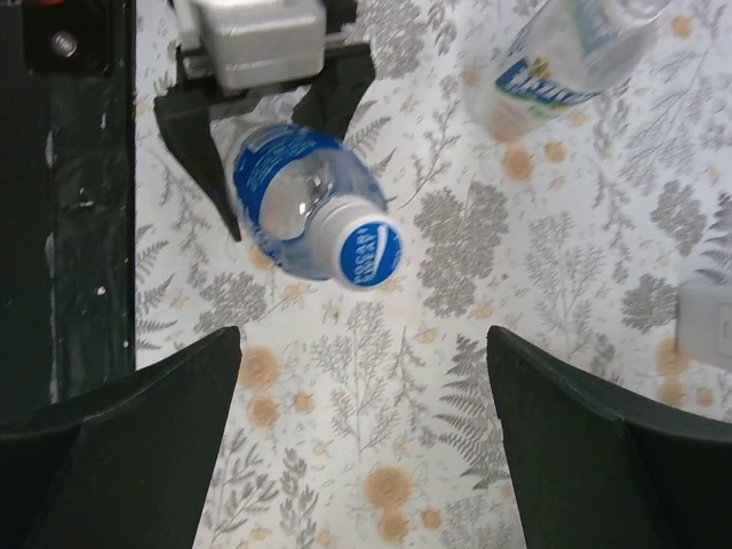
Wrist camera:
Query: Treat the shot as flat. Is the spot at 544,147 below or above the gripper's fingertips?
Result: Above.
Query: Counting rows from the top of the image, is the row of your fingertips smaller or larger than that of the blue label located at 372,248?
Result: Larger.
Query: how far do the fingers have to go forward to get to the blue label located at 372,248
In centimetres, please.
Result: 2.8 centimetres.
